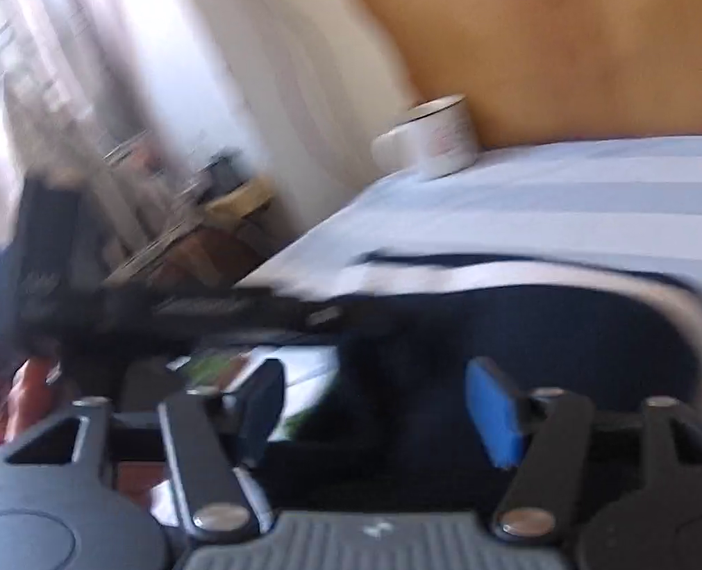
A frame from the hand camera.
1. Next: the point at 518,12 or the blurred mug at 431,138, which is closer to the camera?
the point at 518,12
